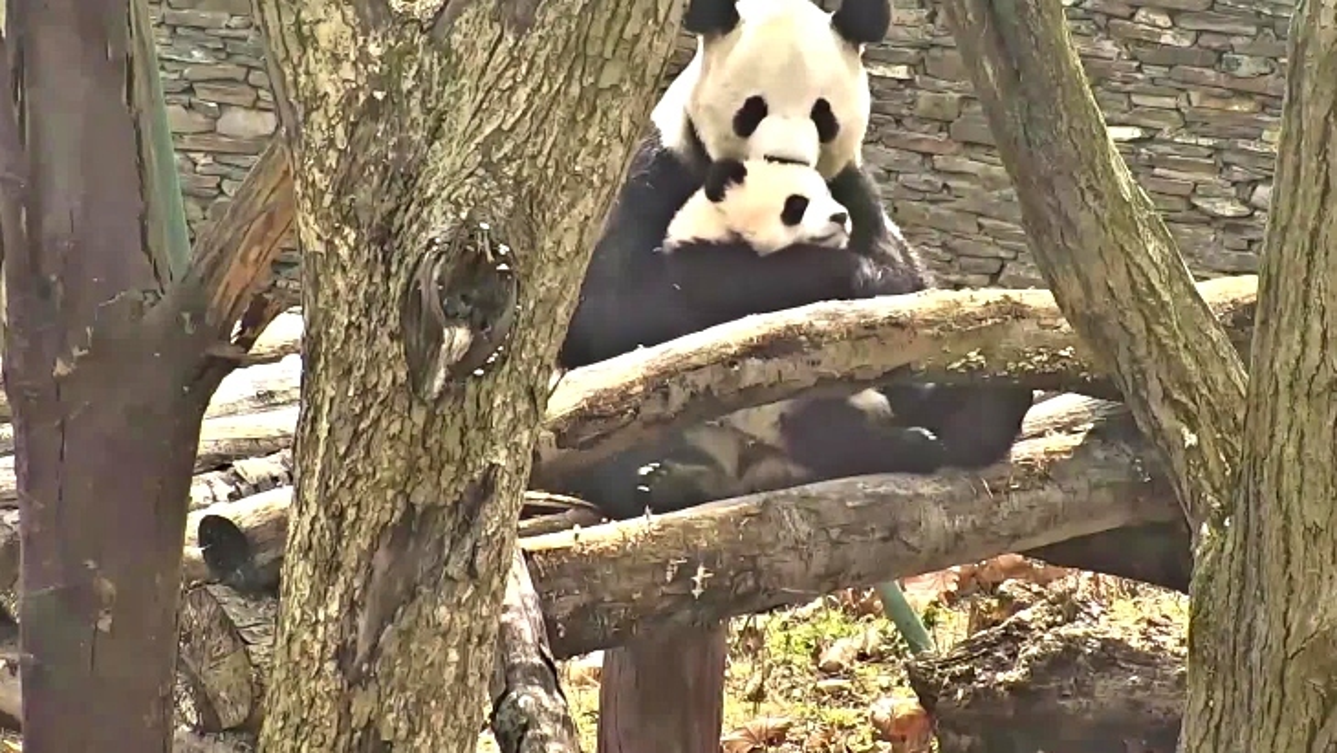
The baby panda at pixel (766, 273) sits 383.3 centimetres from the camera.
